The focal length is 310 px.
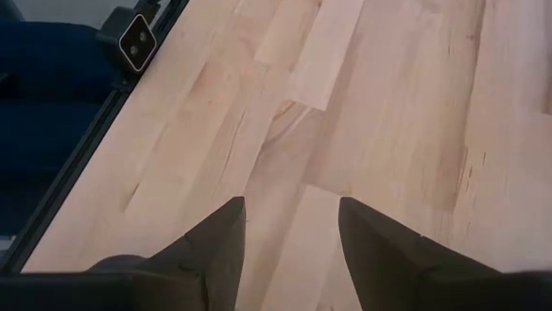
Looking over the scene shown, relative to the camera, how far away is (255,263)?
0.256 m

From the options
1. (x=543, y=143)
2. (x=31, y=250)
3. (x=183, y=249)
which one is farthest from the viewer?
(x=543, y=143)

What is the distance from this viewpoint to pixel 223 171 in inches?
11.23

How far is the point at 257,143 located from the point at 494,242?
0.747 ft

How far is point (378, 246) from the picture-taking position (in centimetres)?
7.9

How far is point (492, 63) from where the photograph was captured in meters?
0.341

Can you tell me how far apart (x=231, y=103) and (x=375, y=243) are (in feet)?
0.838

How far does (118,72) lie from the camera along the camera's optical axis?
31.1 centimetres

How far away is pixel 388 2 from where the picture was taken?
370mm

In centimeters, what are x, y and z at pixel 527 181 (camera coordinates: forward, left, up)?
(29.2, -23.7, -2.4)

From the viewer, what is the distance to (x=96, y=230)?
26.2 centimetres

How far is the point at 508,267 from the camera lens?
10.31 inches

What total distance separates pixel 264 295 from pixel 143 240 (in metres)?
0.113

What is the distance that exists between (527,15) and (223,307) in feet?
1.550

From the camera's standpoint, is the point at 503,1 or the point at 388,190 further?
the point at 503,1

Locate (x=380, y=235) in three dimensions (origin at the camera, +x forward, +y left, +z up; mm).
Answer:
(78, -26, -20)

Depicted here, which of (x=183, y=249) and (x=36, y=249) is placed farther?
(x=36, y=249)

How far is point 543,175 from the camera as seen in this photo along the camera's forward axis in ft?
0.966

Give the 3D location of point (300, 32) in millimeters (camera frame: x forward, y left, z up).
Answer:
(350, -27, 140)

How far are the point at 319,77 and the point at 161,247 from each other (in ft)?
0.746

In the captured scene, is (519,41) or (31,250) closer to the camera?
(31,250)

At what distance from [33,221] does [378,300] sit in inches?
11.90

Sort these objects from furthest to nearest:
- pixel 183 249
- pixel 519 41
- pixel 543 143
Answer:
1. pixel 519 41
2. pixel 543 143
3. pixel 183 249
